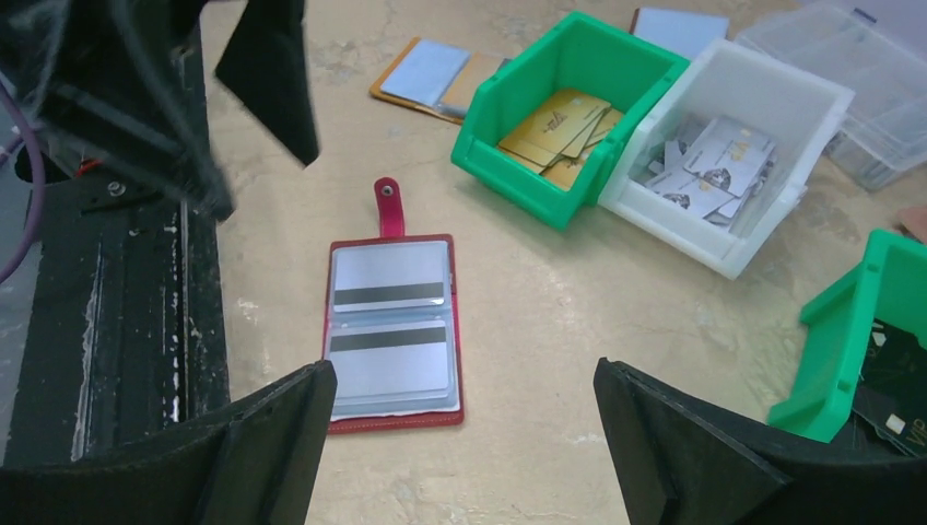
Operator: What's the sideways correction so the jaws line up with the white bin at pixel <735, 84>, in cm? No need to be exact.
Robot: 24 cm to the right, more or less.
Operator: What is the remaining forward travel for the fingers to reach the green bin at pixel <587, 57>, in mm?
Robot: Approx. 374 mm.
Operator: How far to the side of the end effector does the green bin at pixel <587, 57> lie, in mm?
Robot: Just about 113 mm to the right.
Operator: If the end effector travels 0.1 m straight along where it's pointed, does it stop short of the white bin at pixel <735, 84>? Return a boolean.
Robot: True
